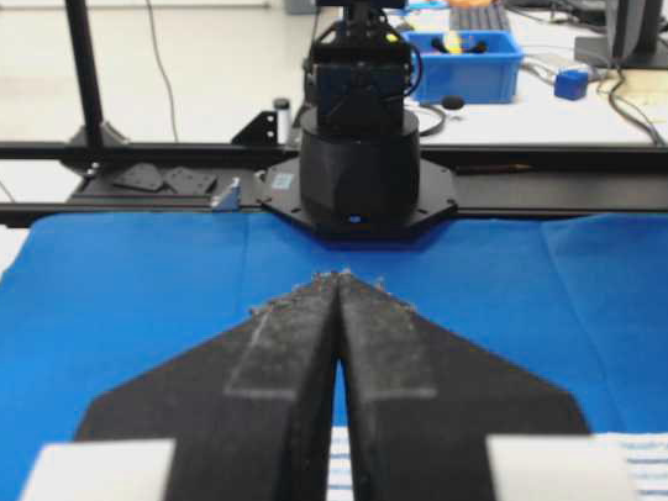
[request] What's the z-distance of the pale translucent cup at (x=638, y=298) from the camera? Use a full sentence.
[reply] This photo doesn't show any pale translucent cup.
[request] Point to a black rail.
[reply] (x=573, y=191)
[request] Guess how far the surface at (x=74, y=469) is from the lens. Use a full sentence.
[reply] The distance from the camera to the surface at (x=74, y=469) is 7.8 cm.
